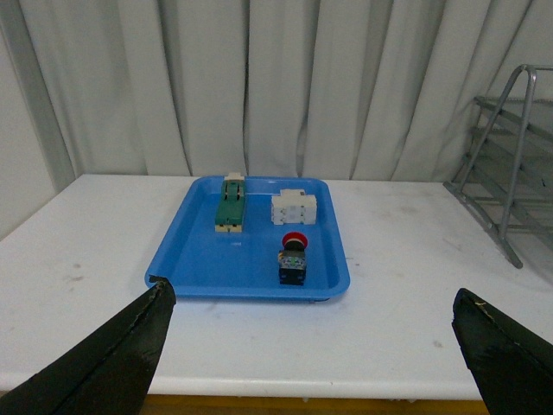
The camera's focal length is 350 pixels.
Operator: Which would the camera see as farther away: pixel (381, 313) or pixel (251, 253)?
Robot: In this photo, of pixel (381, 313) and pixel (251, 253), the more distant one is pixel (251, 253).
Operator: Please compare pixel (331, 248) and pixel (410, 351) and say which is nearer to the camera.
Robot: Out of pixel (331, 248) and pixel (410, 351), closest to the camera is pixel (410, 351).
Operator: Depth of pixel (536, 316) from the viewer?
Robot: The depth of pixel (536, 316) is 43.6 centimetres.
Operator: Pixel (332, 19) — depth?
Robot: The depth of pixel (332, 19) is 56.5 centimetres.
